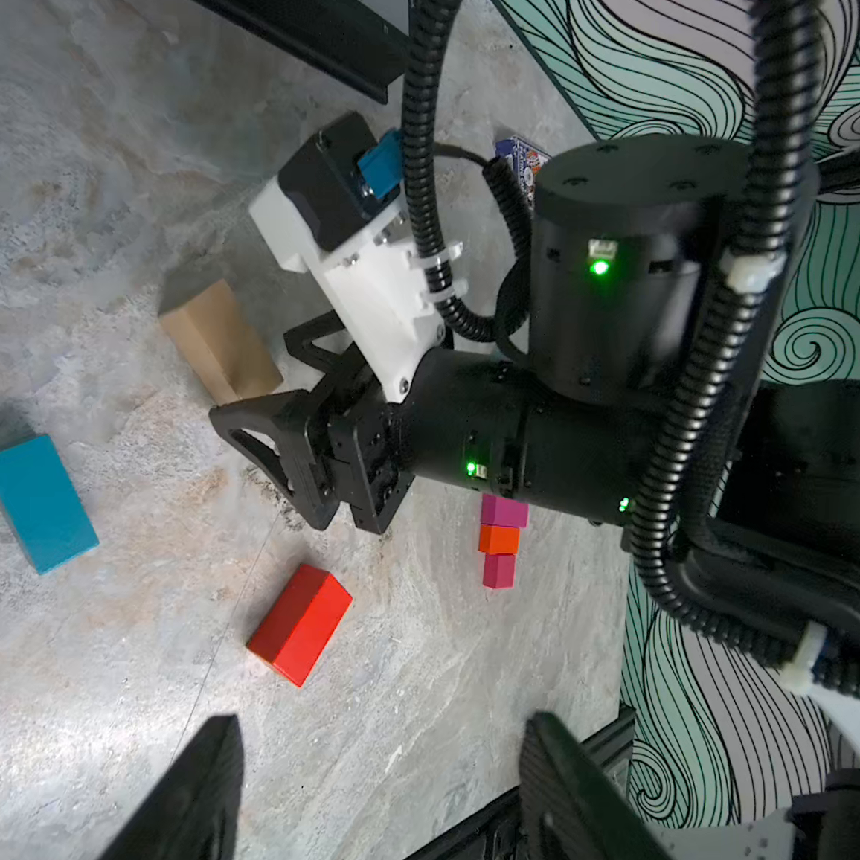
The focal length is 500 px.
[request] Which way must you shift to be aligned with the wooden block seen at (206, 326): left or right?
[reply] My answer: left.
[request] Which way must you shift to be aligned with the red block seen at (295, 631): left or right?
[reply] My answer: left.
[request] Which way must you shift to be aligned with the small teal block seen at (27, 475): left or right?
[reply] My answer: left.
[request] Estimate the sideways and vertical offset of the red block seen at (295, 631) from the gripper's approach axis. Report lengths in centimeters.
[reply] You'd move 4.8cm left and 13.0cm down.
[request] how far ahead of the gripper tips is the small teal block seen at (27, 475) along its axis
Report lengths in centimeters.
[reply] The small teal block seen at (27, 475): 11.4cm.
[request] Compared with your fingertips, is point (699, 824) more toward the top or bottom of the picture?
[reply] Point (699, 824) is closer to the bottom edge than the fingertips.
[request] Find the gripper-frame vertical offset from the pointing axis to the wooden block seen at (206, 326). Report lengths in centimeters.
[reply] Roughly 2.8cm up.
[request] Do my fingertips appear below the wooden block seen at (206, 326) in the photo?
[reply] Yes.
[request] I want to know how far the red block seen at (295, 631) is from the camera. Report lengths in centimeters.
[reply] I'd say 29.1cm.
